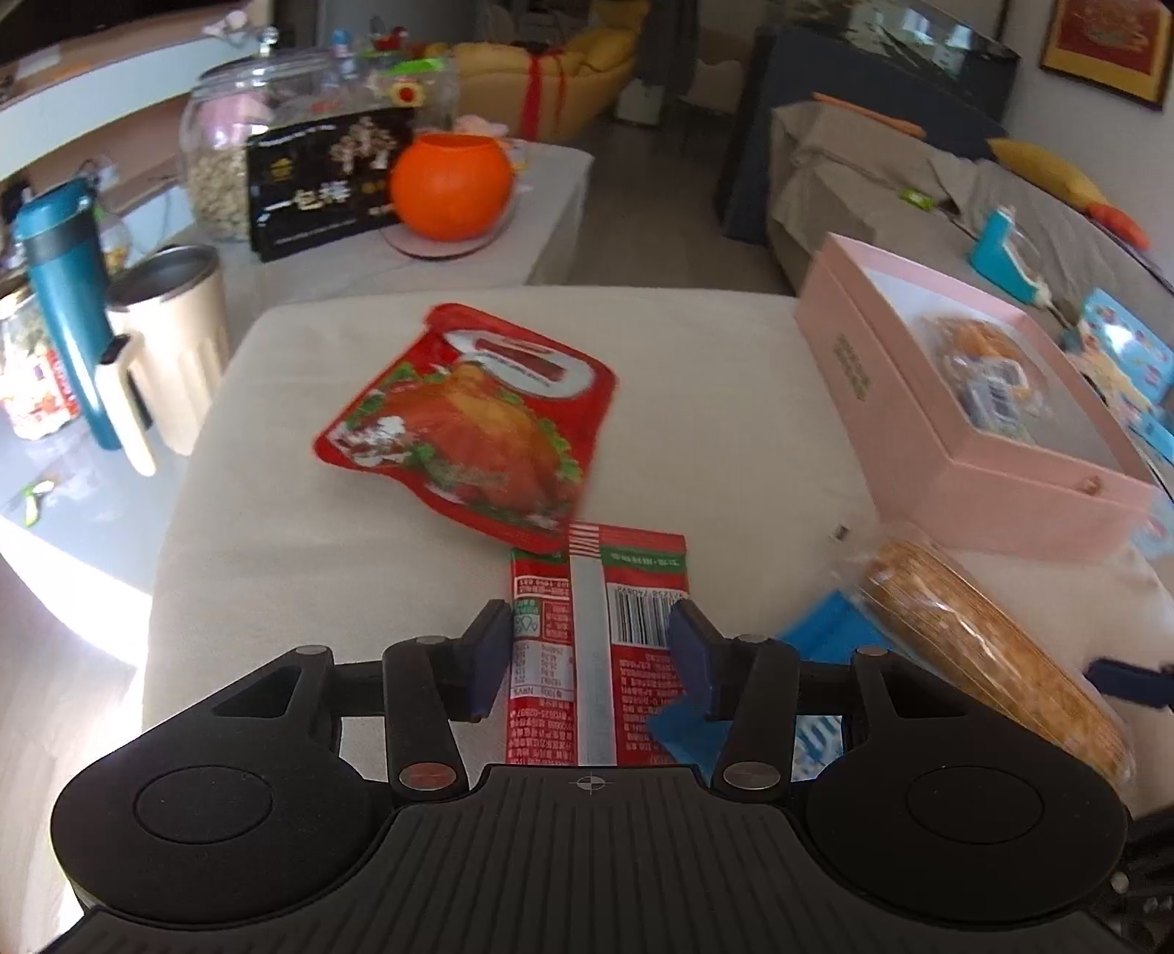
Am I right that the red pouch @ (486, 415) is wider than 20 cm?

no

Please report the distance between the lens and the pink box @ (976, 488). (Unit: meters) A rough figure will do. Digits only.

0.19

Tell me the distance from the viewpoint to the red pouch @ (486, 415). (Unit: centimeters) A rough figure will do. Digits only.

21

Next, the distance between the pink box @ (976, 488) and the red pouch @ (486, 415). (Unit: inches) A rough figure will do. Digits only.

8

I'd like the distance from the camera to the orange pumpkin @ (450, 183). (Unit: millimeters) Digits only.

544

